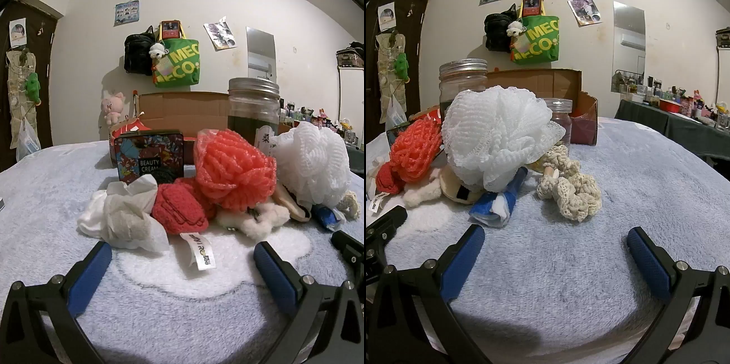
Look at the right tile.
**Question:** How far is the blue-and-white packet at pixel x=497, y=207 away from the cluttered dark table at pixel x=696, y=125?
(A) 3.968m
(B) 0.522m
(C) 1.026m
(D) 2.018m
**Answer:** C

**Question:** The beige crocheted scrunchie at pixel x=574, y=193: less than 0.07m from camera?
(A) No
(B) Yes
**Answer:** A

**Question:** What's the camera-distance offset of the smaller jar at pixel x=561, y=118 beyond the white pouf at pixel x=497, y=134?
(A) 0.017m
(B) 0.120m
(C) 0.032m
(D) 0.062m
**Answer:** D

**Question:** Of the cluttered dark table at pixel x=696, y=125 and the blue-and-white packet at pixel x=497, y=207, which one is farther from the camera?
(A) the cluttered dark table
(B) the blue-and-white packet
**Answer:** A

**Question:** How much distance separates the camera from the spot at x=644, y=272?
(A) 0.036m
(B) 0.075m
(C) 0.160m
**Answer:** B

